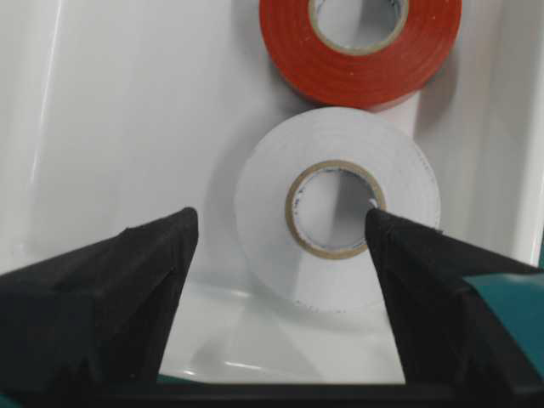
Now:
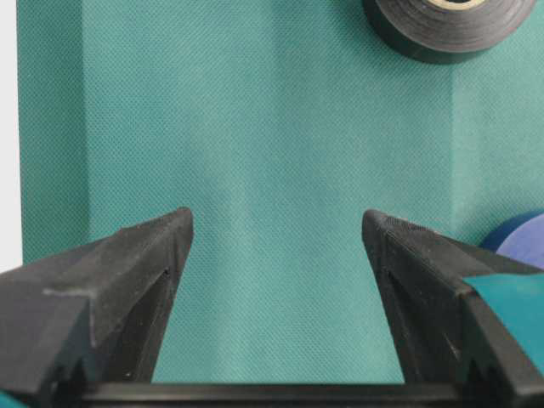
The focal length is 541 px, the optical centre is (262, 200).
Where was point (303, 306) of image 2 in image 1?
out of view
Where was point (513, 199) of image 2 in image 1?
out of view
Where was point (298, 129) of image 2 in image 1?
out of view
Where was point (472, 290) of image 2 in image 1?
on the gripper
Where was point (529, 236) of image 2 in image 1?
out of view
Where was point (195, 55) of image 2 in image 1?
out of view
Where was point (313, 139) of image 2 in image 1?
out of view
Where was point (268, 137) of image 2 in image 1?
out of view
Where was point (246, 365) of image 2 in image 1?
out of view
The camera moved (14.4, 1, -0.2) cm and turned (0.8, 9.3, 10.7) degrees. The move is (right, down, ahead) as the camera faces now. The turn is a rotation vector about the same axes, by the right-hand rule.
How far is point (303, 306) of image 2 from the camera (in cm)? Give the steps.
In image 1: out of view, so can't triangulate
Estimated depth ≈ 22.3 cm
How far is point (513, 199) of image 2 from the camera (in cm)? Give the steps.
In image 1: out of view, so can't triangulate
Estimated depth ≈ 22.6 cm
